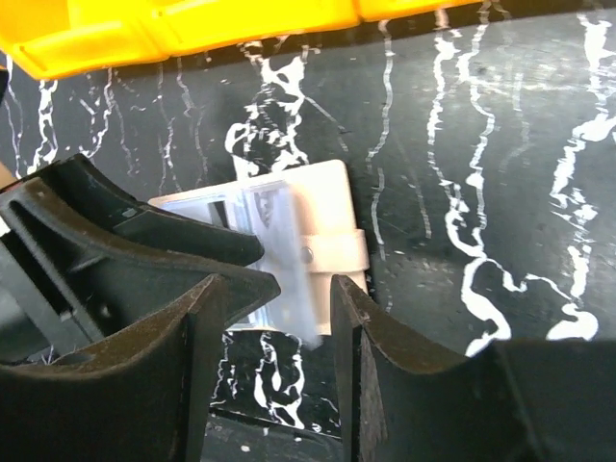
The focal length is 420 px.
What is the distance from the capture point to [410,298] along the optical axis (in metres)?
0.249

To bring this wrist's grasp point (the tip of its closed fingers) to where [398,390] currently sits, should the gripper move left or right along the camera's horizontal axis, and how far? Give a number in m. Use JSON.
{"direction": "right", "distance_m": 0.024}

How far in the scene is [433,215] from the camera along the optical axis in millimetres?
235

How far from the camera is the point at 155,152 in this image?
30.2 centimetres

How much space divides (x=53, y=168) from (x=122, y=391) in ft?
0.637

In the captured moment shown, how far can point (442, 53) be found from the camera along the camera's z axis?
0.218 meters

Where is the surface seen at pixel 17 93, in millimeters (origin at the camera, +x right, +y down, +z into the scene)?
(-248, -117, 348)

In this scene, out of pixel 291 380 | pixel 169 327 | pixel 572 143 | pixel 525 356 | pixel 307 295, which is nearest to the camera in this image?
pixel 525 356

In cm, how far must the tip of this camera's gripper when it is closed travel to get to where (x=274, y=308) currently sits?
12.5

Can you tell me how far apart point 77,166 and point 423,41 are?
0.639 ft

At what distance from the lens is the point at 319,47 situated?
0.242 metres

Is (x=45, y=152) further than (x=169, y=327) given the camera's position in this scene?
Yes

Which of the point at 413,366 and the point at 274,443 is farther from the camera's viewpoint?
the point at 274,443

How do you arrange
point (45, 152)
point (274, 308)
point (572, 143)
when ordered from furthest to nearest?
point (45, 152) → point (274, 308) → point (572, 143)

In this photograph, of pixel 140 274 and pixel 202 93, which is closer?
pixel 140 274

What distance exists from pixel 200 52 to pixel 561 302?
26.0 cm

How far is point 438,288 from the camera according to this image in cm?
24.1

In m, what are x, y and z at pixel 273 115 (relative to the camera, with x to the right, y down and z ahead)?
(-0.022, -0.072, 0.261)

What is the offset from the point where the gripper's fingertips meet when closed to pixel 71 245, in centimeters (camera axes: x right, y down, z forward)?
(-8.6, -1.3, 2.0)

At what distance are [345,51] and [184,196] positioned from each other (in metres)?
0.146

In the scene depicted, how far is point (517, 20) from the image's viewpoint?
203mm

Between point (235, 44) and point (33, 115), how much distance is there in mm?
206

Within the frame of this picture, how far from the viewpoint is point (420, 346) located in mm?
82

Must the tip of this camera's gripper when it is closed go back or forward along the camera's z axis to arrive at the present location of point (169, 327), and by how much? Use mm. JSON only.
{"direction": "back", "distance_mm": 56}

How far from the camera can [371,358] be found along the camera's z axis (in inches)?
2.99

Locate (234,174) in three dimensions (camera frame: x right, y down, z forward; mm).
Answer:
(-50, -38, 280)

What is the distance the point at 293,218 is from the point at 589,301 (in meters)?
0.162
